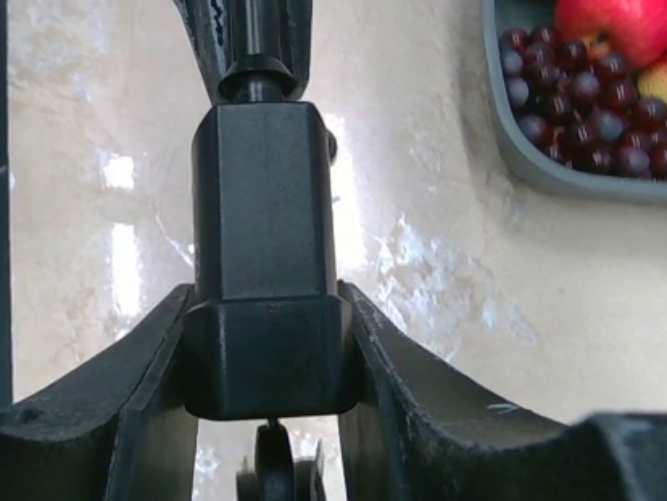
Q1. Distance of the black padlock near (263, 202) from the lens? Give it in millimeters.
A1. 103

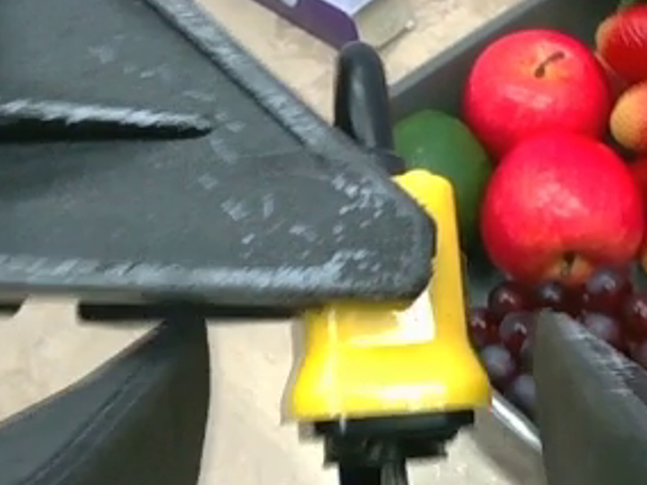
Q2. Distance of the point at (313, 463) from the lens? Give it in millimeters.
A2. 445

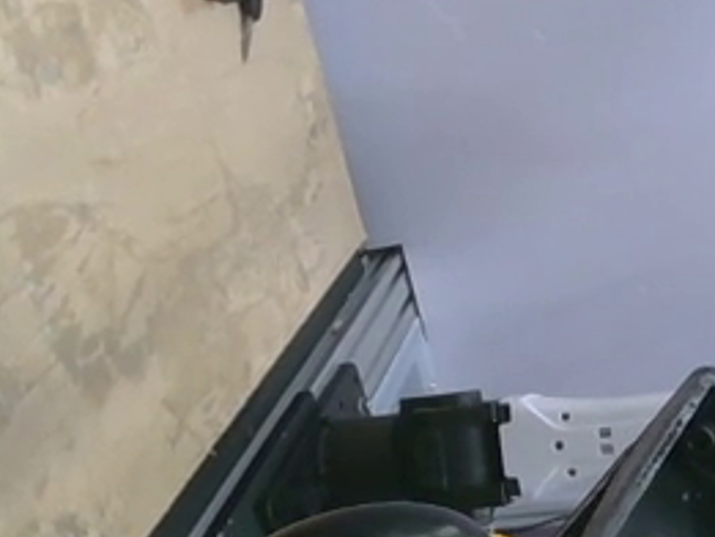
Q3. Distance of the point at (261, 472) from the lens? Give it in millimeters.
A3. 672

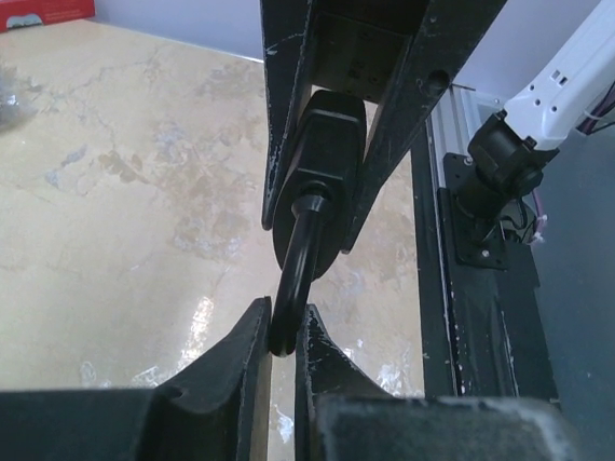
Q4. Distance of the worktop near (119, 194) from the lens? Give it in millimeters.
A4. 498

